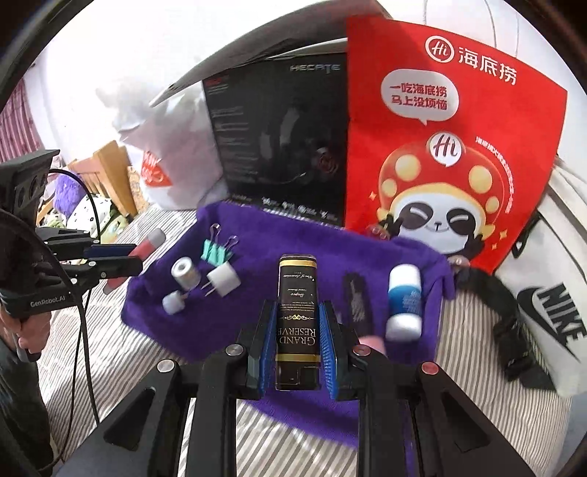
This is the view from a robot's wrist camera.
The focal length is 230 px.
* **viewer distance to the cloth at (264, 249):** 30.1 centimeters
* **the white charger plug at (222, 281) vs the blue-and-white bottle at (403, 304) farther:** The white charger plug
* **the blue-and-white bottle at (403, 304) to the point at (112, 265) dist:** 26.1 centimeters
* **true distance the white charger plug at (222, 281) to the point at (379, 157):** 21.7 centimeters
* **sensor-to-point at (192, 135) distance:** 29.0 centimeters
